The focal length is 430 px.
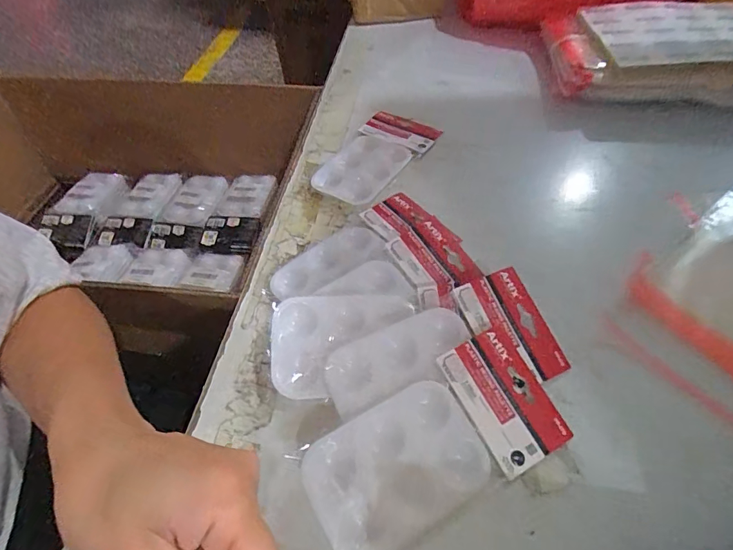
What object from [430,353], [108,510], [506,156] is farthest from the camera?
[506,156]

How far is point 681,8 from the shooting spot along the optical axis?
595 mm

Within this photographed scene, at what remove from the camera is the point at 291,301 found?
37.1 cm

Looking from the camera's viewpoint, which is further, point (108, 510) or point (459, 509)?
point (459, 509)

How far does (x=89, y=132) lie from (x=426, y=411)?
89.5cm

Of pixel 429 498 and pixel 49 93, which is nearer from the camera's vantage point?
pixel 429 498

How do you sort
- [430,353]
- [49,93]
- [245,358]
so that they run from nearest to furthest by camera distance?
[430,353] → [245,358] → [49,93]

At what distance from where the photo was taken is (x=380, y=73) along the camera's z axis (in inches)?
27.42

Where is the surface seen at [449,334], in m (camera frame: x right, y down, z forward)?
(0.068, 0.049, 0.353)

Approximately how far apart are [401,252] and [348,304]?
0.083 meters

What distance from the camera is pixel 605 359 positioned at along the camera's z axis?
37.2 cm

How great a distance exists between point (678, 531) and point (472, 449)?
0.142m

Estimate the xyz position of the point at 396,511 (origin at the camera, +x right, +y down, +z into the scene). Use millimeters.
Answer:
(20, 161, 292)

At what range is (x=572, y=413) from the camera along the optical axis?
33.9 cm

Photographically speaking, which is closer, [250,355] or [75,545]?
[75,545]

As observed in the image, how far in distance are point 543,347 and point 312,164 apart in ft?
1.148

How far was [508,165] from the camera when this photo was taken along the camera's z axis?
72.2cm

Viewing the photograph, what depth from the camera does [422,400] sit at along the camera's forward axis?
32.5cm

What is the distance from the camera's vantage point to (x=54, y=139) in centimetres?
86.0

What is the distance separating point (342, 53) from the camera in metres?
0.719

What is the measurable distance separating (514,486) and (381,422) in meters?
0.104

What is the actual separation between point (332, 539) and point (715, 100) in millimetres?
666

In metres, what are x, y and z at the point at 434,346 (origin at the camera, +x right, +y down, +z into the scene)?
(0.055, 0.058, 0.348)
